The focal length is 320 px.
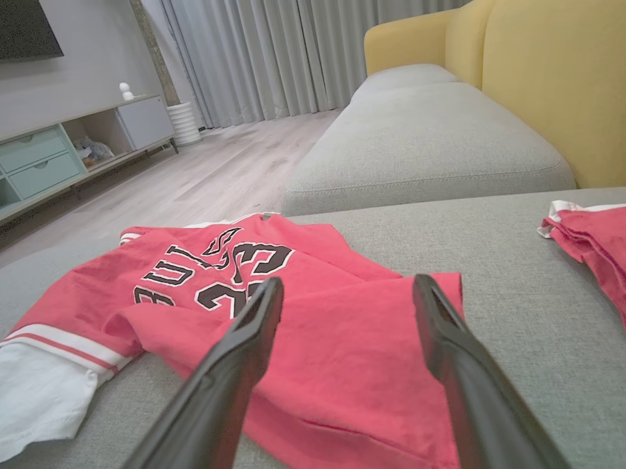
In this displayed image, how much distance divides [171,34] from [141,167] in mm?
1710

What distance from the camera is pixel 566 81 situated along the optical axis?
59.7 centimetres

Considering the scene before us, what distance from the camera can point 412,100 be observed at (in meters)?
1.054

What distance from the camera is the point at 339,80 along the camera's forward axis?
3.465 m

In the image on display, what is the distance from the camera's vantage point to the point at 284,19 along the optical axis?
3.321 m

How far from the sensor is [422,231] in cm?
32.3

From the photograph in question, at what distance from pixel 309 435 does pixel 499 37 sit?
134.5 cm

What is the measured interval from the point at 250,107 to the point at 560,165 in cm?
369.1

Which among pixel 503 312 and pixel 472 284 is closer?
pixel 503 312

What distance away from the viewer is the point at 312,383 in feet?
0.570

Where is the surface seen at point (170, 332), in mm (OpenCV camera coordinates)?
(-95, 66, 218)

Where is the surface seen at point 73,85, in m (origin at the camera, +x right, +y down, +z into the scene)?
(-1.726, -1.073, 2.511)

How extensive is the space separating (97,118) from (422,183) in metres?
2.726

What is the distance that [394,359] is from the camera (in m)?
0.165

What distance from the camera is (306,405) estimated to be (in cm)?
15.9

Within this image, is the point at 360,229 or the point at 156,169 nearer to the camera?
the point at 360,229

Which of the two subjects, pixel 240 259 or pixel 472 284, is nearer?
pixel 472 284

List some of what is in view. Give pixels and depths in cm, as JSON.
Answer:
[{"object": "red hem", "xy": [343, 391], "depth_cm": 16.6}]
